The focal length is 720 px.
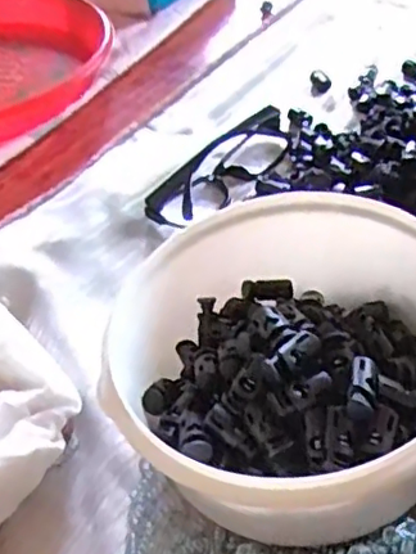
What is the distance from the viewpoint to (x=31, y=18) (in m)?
0.823

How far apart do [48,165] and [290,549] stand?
0.383 metres

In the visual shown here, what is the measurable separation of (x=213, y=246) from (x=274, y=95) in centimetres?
27.6

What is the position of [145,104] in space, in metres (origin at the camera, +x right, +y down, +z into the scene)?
(-0.051, -0.143, 0.624)

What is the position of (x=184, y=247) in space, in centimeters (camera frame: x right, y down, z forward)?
(-1.1, -1.4, 35.5)

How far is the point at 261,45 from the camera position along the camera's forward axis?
66.4 cm

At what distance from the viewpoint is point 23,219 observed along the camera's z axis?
0.511 m

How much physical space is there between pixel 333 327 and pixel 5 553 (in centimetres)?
18.3

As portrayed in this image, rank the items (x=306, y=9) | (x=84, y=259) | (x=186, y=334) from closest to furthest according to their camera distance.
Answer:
(x=186, y=334) → (x=84, y=259) → (x=306, y=9)

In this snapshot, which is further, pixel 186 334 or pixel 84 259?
pixel 84 259

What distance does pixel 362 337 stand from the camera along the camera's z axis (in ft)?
1.029

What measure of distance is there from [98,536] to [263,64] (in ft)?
1.444

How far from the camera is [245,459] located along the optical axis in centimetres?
29.5

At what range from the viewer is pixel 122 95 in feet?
2.106

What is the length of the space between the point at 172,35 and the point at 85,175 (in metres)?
0.246

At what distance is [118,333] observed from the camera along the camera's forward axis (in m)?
0.325

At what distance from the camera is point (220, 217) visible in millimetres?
355

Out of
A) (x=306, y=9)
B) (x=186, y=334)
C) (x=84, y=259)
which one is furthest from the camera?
(x=306, y=9)

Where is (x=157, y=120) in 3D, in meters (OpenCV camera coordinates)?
(-0.040, -0.125, 0.598)

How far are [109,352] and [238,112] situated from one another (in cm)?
32.3

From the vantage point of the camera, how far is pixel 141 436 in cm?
27.5
